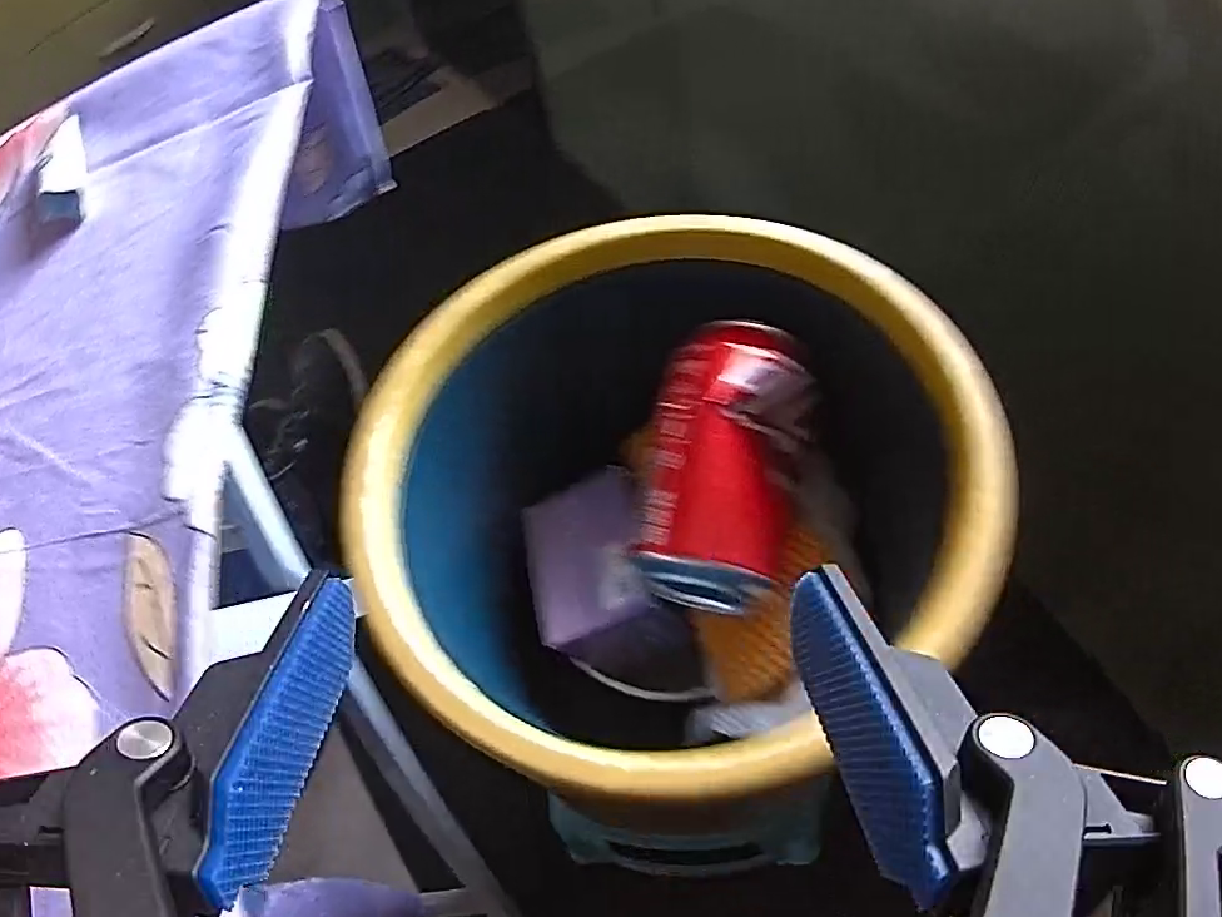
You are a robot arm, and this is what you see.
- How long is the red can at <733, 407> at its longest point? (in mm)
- 122 mm
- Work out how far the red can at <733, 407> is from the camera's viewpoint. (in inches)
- 11.9 in
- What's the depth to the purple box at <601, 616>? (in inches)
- 13.2 in
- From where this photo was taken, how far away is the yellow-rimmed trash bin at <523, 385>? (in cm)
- 35.1 cm
